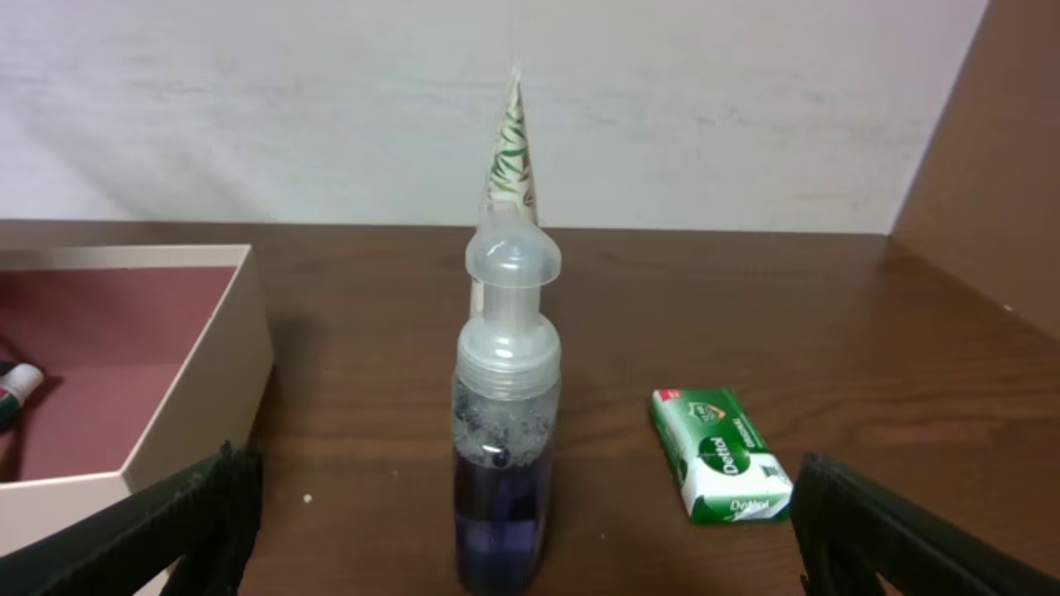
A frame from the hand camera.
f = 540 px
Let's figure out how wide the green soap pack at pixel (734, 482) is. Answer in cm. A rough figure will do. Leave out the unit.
6

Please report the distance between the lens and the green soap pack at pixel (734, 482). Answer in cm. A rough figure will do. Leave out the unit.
28

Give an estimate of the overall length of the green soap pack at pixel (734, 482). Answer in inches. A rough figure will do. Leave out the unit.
3

